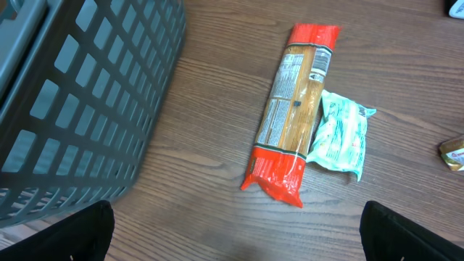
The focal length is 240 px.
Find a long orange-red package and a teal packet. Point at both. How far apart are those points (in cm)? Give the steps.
Long orange-red package: pixel (279, 153), depth ~ 33.2 cm
Teal packet: pixel (337, 151), depth ~ 33.4 cm
Difference in the image plane ~ 8.3 cm
Depth difference = 33.4 - 33.2 = 0.2 cm
Distance = sqrt(difference in the image plane**2 + depth difference**2) = sqrt(8.3**2 + 0.2**2) = 8.3 cm
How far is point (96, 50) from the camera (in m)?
0.191
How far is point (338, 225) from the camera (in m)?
0.335
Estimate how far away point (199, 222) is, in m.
0.348
